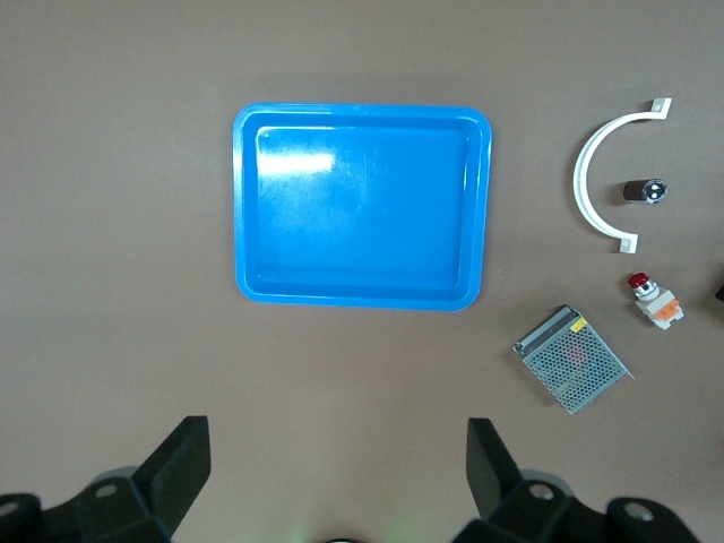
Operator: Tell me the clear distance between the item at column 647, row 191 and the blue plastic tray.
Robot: 0.184m
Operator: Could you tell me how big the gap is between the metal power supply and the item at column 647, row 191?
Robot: 0.159m
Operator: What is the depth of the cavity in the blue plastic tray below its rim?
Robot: 0.029m
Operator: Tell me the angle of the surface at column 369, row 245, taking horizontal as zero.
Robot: 0°
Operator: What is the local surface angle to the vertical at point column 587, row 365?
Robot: 88°
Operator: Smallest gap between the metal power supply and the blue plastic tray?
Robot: 0.096m
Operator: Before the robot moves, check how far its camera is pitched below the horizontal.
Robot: 79°
